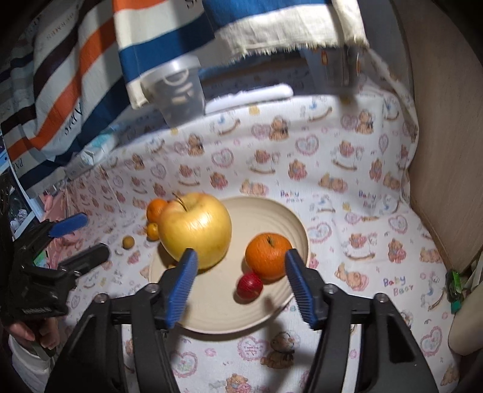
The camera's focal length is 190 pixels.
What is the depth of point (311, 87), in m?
0.26
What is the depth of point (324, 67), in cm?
18.5
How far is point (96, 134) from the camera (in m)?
0.33
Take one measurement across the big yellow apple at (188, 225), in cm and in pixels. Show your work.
Real size ≈ 8.4 cm
Edge pixels: (160, 214), (229, 242)
Size in the image = sqrt((229 - 160)^2 + (242 - 214)^2) = 74 px
